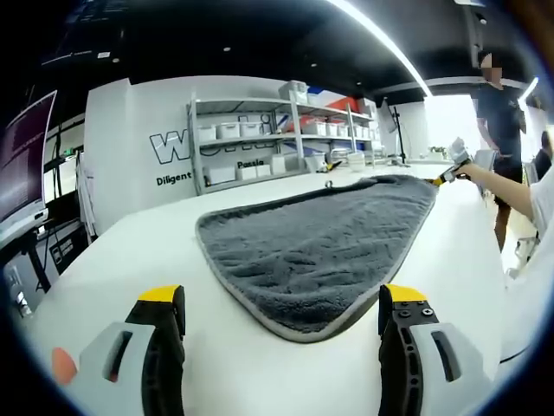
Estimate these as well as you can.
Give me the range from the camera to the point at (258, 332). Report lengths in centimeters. 10.8 cm
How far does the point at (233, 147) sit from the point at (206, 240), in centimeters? 273.8 cm
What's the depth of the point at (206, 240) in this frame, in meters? 0.287 m
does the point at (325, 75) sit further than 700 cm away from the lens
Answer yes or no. no
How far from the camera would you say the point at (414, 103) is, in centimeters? 415.6 cm
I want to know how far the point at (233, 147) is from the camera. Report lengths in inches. 108.5 in
